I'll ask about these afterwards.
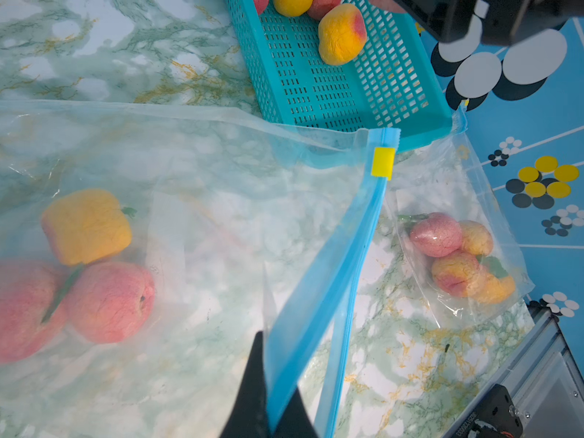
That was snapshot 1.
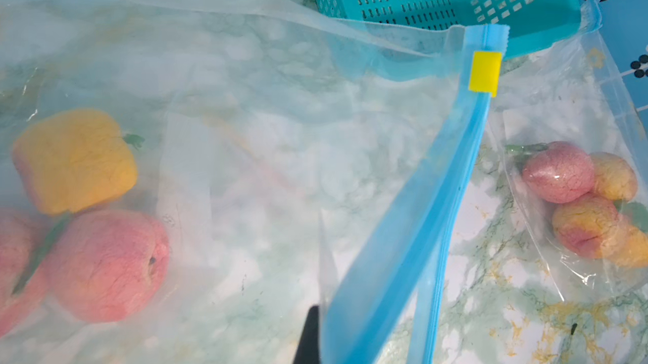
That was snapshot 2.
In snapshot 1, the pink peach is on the left.
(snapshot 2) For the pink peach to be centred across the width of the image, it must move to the right.
